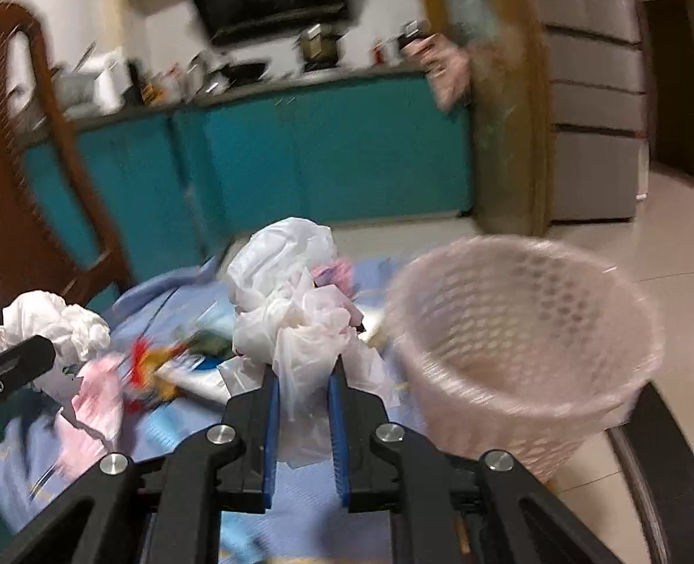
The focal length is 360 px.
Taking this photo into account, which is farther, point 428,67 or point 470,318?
point 428,67

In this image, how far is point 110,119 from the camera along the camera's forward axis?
0.823 metres

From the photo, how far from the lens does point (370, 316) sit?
328 mm

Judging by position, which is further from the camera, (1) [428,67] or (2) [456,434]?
(1) [428,67]

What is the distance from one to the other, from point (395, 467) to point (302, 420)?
2.06 inches

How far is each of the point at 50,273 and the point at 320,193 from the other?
1459 millimetres

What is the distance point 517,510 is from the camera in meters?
0.055

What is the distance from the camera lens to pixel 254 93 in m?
1.461

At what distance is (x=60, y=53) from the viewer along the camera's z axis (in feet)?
3.268

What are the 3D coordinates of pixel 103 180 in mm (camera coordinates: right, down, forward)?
(-703, -299, 838)

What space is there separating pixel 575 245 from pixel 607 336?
1.328 metres

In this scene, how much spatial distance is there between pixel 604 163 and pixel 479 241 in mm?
1602

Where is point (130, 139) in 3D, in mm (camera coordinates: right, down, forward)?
(-702, -475, 953)

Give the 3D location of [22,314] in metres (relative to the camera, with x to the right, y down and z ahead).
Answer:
(-0.164, 0.018, 0.126)

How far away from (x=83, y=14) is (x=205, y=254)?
5.024 ft

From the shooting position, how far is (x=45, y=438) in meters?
0.244

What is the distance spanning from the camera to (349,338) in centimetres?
11.8

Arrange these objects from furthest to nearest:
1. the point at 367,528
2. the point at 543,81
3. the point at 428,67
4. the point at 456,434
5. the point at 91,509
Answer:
the point at 428,67 → the point at 543,81 → the point at 456,434 → the point at 367,528 → the point at 91,509

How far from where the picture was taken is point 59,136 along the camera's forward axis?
0.362 metres

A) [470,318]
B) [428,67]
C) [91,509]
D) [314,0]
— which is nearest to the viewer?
[91,509]

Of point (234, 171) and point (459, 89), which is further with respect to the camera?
point (234, 171)

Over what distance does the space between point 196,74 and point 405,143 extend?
128.1cm

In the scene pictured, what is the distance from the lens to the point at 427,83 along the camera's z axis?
55.91 inches
